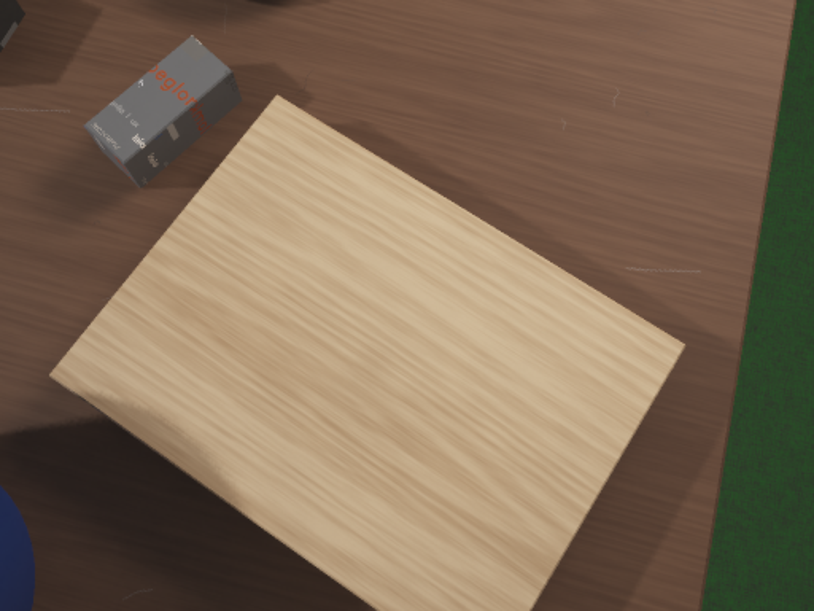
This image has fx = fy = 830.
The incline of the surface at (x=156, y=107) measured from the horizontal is 0°.
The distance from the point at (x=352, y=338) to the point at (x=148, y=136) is 13.5 cm.
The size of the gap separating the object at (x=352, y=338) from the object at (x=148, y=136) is 2.6 cm.
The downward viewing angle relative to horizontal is 73°.
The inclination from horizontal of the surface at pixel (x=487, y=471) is 0°.
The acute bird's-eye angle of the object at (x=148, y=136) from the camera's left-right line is 46°.
